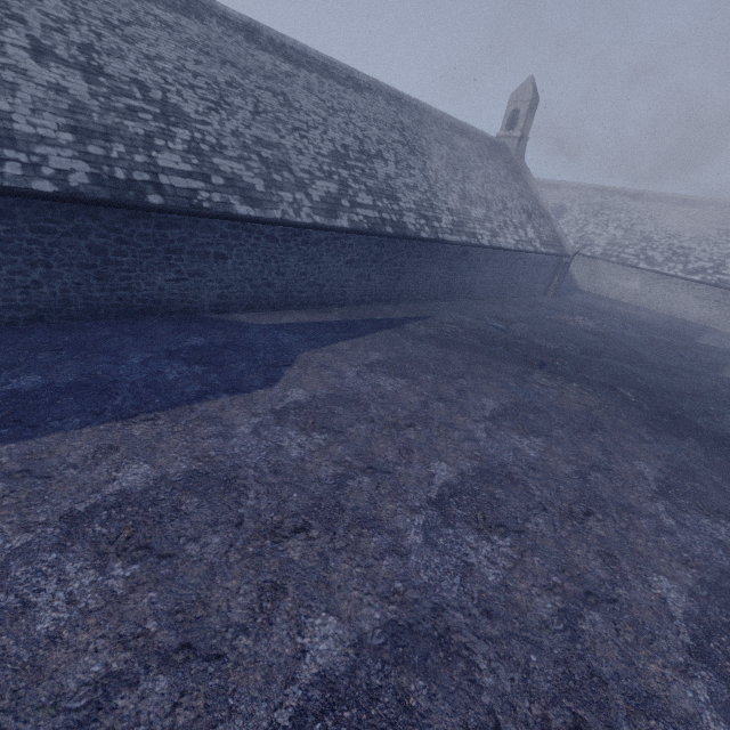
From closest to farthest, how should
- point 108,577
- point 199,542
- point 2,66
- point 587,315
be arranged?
point 108,577, point 199,542, point 2,66, point 587,315

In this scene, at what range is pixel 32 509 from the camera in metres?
4.30

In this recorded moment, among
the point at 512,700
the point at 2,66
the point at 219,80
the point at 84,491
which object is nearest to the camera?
the point at 512,700

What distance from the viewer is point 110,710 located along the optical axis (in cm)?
290

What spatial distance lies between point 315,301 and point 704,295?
3037 centimetres

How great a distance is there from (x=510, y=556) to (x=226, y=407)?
17.2 ft

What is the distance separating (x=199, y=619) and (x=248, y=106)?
14.0 metres

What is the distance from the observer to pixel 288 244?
11.5 m

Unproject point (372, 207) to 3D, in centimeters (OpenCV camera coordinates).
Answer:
(28, -595, 1374)

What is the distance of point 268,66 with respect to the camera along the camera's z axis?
13578mm

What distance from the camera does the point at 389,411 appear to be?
7793 millimetres

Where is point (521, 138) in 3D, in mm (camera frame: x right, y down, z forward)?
(10984, -15857, 25562)

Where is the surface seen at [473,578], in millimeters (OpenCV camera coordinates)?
(1359, 2669, 4555)

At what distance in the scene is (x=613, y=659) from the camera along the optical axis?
13.1 feet

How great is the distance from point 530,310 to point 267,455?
1833 cm

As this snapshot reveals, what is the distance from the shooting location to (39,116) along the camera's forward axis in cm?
782

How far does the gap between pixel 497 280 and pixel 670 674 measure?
1920 centimetres

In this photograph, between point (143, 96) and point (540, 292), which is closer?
point (143, 96)

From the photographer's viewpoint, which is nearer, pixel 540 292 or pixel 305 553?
pixel 305 553

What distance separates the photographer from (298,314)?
1236 centimetres

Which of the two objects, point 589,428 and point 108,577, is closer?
point 108,577

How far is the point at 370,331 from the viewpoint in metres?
12.1

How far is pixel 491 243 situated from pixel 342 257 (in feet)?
30.8
